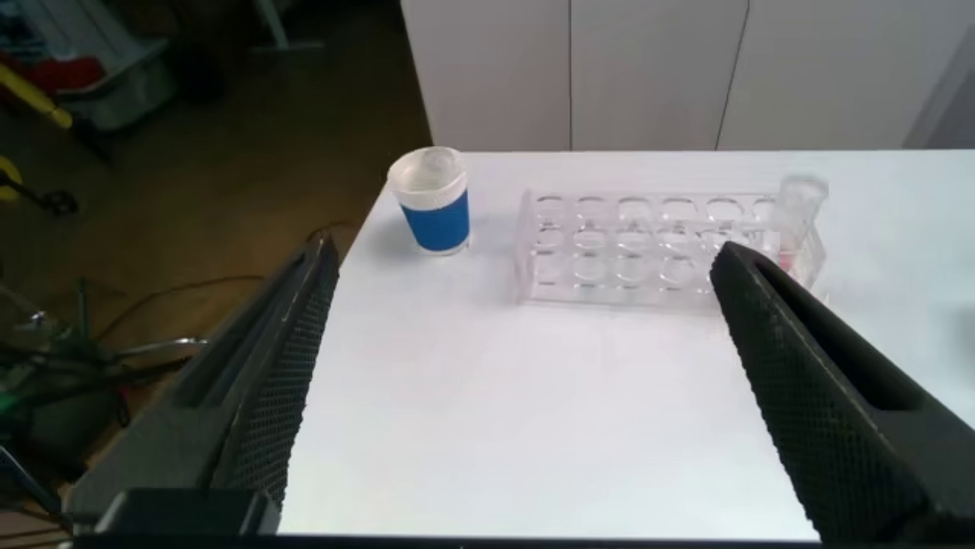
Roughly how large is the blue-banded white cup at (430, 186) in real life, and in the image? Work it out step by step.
Physical size ~ 10.9 cm
Endpoints: (418, 149), (452, 252)
Size in the image = sqrt((452 - 418)**2 + (252 - 149)**2) = 108 px
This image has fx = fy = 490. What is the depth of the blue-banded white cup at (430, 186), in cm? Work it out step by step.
Depth = focal length * physical size / size in the image = 490 * 10.9 / 108 = 49.5 cm
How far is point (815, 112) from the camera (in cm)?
108.3
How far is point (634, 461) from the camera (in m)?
0.348
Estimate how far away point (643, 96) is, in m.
1.278
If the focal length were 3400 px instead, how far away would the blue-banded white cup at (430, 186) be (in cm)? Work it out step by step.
Depth = focal length * physical size / size in the image = 3400 * 10.9 / 108 = 343.1 cm
